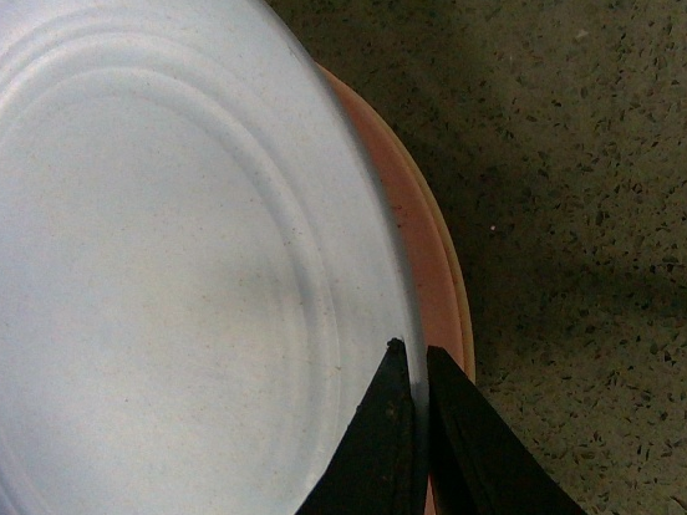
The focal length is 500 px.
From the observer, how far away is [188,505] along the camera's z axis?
143 mm

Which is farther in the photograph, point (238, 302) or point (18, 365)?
point (18, 365)

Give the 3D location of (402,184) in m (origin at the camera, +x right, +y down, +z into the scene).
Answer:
(0.016, -0.019, 0.130)

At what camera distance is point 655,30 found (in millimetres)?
129

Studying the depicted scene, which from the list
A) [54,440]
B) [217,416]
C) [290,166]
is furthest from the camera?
[54,440]

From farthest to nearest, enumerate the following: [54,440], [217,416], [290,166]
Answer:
1. [54,440]
2. [217,416]
3. [290,166]

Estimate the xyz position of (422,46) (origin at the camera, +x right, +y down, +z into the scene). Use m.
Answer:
(0.026, -0.068, 0.159)

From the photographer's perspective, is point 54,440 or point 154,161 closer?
point 154,161

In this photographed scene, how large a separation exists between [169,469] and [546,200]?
135 mm

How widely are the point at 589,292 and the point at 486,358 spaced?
0.036 meters

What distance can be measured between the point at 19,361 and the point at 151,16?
0.126m

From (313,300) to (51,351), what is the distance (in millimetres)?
102

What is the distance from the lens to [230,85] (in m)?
0.119

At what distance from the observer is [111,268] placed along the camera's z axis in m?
0.149

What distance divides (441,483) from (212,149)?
96 millimetres

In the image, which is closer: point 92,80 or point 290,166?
point 290,166

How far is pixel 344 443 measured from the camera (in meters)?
0.072

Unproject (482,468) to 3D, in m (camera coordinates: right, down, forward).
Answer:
(0.019, 0.029, 0.067)

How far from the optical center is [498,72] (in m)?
0.147

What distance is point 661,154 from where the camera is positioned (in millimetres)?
129

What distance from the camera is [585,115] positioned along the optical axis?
137mm

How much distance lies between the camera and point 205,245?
13.4 cm

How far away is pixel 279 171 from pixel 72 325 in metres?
0.092
